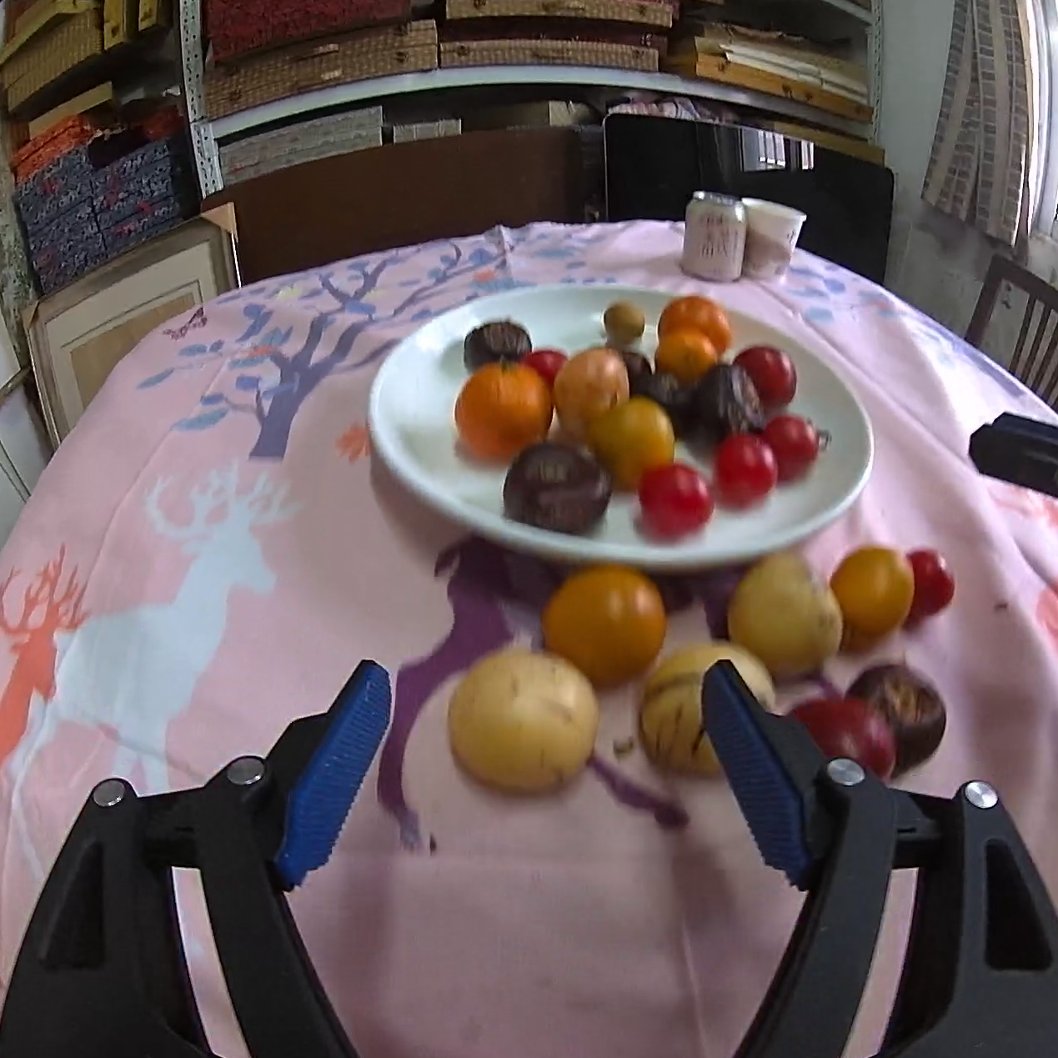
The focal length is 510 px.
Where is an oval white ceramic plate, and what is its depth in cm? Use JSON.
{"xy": [415, 389], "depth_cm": 26.1}
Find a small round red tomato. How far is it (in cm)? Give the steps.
Location: (674, 495)
Edges: (666, 466), (683, 535)
Span in the image = √((683 − 666)² + (535 − 466)²) = 71 px
Actual span ≈ 2.7 cm
Distance = focal length × actual span ÷ span in the image = 510 × 2.7 ÷ 71 = 19.4 cm
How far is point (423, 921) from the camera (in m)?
0.11
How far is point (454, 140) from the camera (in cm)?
88.5
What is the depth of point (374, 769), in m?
0.14
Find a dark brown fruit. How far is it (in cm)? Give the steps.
Location: (559, 488)
Edges: (507, 473), (608, 502)
Span in the image = √((608 − 507)² + (502 − 473)²) = 105 px
Actual span ≈ 4.0 cm
Distance = focal length × actual span ÷ span in the image = 510 × 4.0 ÷ 105 = 19.4 cm
